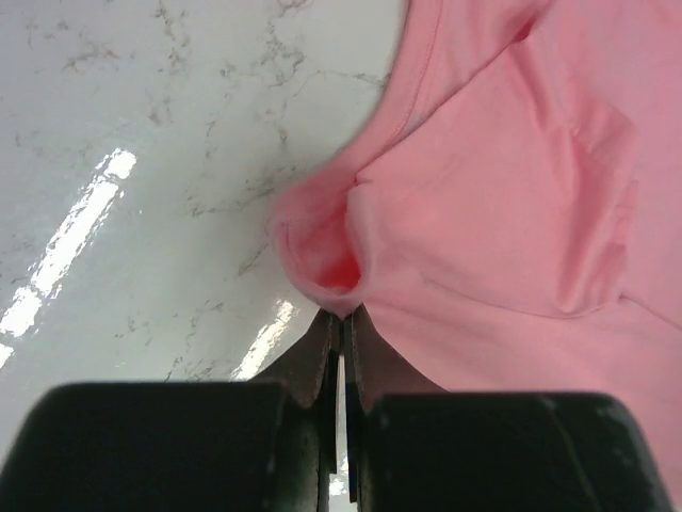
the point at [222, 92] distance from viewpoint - 17 cm
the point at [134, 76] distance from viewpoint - 16 cm
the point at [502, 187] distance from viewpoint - 22 cm
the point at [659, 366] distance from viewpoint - 30 cm
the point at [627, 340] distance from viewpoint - 28 cm
